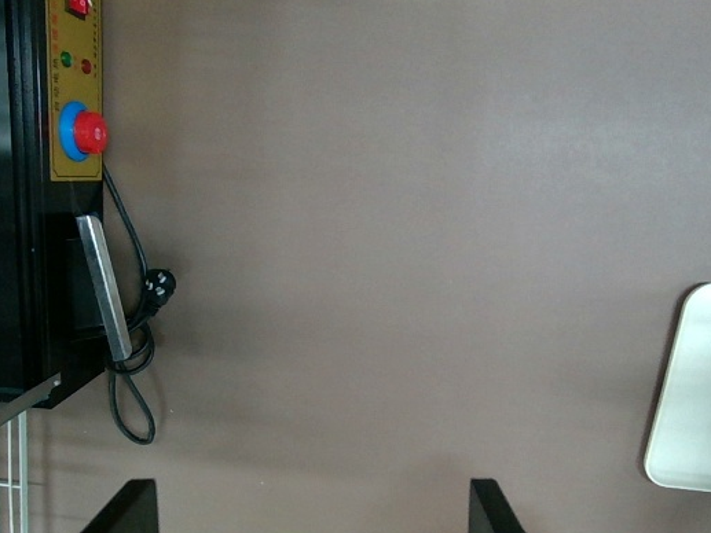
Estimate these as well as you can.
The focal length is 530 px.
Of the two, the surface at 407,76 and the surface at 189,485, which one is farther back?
surface at 189,485
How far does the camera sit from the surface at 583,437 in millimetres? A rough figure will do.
626
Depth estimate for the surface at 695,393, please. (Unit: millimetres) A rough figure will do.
604
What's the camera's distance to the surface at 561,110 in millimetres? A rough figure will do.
570
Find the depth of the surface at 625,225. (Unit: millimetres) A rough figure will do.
584
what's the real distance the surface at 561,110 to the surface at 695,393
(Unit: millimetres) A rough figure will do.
363
